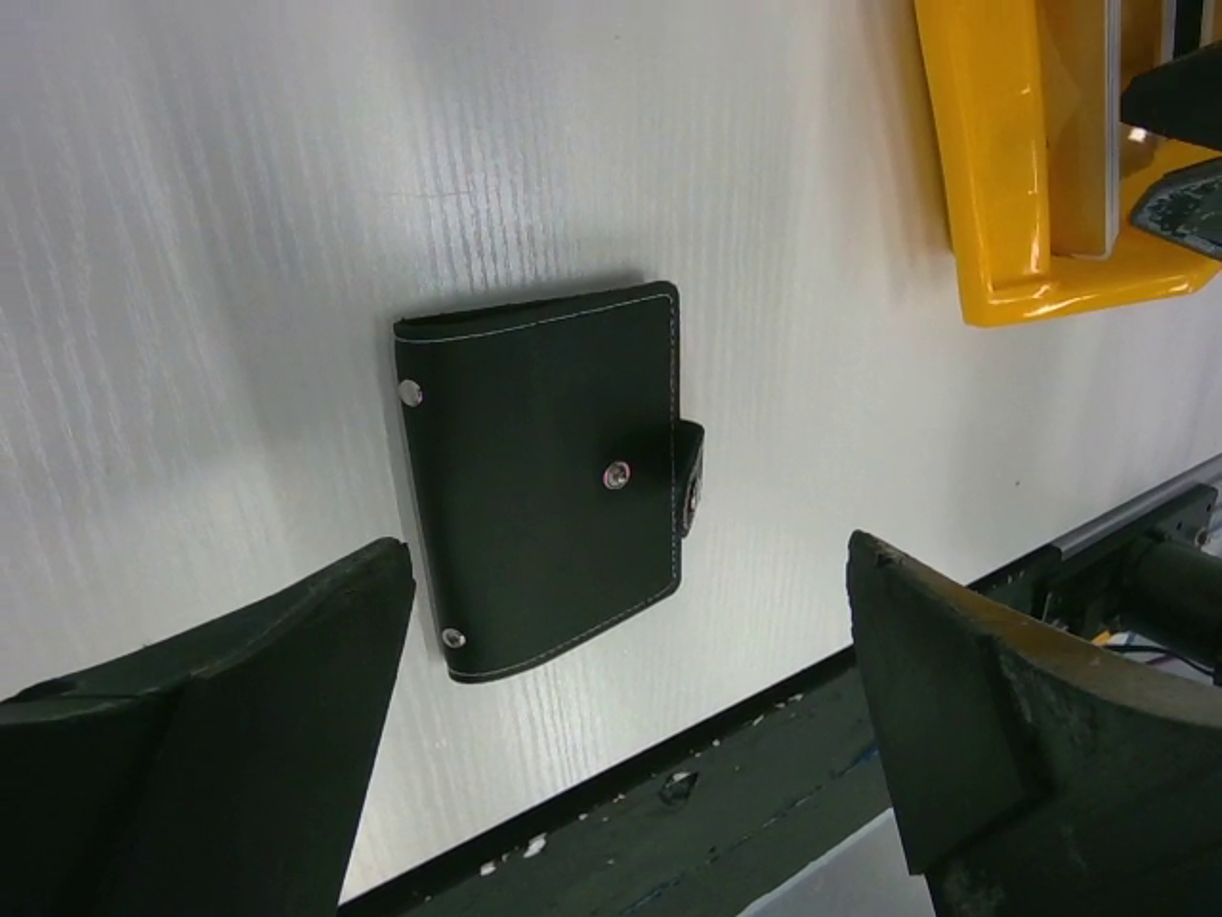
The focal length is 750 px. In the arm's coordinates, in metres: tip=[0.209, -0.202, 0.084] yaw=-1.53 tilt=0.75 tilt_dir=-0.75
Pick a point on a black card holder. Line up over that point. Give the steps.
Black card holder: at (558, 459)
Going straight down, the gripper lands at: (506, 468)
Gap right in the image ~ 0.015 m
Gap up in the image ~ -0.001 m
Image right, in the arm's axes = (cos(yaw), sin(yaw)) = (cos(-1.53), sin(-1.53)) = (0.041, -0.999)
Image up, in the arm's axes = (-sin(yaw), cos(yaw)) = (0.999, 0.041)
Move = gap right * image right + gap up * image up = 0.015 * (0.041, -0.999) + (-0.001) * (0.999, 0.041) = (0.000, -0.015) m
New position = tip + move = (0.209, -0.202) + (0.000, -0.015) = (0.209, -0.217) m
Length of the move = sqrt(0.000**2 + (-0.015)**2) = 0.015 m
Lined up to begin with (within 0.02 m)? 0.015 < 0.02, so yes
